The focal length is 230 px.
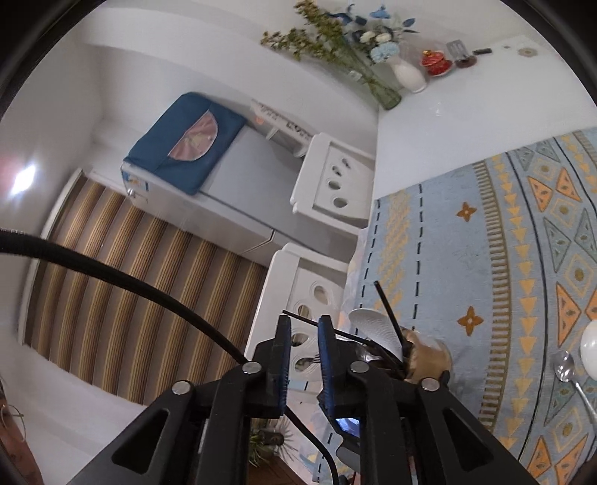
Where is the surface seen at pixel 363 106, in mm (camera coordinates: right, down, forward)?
(246, -608, 707)

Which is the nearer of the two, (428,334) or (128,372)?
(428,334)

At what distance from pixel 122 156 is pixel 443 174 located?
1866mm

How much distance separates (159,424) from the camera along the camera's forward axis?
0.169ft

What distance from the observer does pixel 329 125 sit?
2.612 feet

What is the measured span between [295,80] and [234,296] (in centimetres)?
137.2

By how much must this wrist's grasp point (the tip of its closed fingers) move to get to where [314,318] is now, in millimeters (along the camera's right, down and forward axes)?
(34, 92, 415)

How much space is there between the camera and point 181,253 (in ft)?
4.706

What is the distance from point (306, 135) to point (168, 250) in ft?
3.788

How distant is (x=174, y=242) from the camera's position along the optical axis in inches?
55.75

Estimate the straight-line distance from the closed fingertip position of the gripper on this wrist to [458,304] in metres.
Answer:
0.299

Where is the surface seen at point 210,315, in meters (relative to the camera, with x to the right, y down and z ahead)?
(-0.617, 0.349, 1.484)

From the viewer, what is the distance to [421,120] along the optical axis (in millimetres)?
526

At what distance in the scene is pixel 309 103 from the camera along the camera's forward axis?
28.10 inches

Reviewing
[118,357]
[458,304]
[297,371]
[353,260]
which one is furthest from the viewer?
[118,357]

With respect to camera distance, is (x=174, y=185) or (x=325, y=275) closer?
(x=325, y=275)

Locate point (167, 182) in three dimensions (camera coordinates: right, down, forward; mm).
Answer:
(-569, -352, 825)

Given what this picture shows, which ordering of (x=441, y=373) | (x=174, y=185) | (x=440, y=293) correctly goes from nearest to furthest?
(x=441, y=373) → (x=440, y=293) → (x=174, y=185)

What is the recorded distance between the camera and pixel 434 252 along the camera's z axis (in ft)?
1.213

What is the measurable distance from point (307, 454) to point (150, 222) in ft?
5.188

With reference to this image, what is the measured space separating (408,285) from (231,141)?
1028 millimetres

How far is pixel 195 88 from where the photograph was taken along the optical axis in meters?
0.859

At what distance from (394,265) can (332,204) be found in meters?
0.306

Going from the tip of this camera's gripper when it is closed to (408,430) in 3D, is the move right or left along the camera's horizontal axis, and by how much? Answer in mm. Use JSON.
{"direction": "right", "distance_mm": 37}

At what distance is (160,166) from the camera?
2.616ft

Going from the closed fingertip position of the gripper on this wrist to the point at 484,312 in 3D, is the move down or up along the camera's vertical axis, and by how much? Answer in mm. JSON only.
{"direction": "down", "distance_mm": 33}

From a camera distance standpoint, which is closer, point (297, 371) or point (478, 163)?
point (478, 163)
